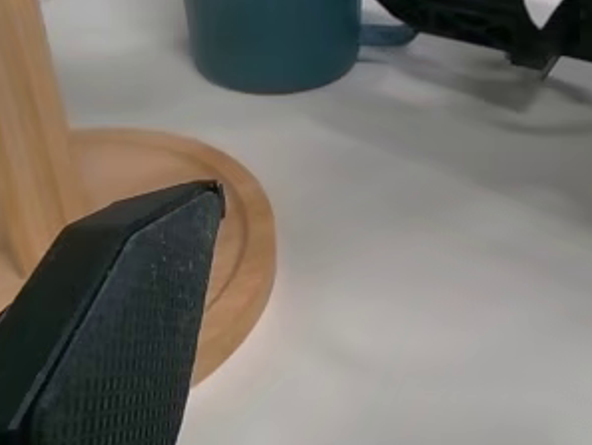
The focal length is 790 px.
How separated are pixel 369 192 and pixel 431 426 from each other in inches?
4.14

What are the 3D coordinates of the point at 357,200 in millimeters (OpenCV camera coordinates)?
(23, -8, 292)

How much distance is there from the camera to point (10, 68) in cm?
20.7

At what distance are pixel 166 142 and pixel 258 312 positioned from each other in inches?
3.09

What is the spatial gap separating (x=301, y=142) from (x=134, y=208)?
237mm

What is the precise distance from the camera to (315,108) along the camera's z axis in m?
0.34

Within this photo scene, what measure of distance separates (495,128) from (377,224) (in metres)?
0.08

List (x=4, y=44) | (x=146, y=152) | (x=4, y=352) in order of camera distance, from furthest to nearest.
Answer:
1. (x=146, y=152)
2. (x=4, y=44)
3. (x=4, y=352)

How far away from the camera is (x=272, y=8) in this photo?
31.7cm

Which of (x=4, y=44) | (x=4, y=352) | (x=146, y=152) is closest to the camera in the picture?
(x=4, y=352)

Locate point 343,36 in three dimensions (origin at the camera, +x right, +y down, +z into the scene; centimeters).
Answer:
(2.1, -8.2, 34.3)

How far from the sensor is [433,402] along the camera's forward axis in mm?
220

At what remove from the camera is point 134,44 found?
0.39 metres

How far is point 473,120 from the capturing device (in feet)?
1.09

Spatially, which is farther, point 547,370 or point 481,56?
point 481,56

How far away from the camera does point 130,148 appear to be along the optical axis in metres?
0.29

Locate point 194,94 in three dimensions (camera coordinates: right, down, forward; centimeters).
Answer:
(-4.3, -5.6, 35.0)

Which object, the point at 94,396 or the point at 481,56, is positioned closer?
the point at 94,396

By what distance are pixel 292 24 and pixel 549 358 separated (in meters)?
0.17

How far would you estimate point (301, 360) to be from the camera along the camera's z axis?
23.3 cm

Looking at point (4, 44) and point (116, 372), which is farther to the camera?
point (4, 44)

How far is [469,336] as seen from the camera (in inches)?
9.37

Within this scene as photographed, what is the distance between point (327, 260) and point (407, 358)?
49mm
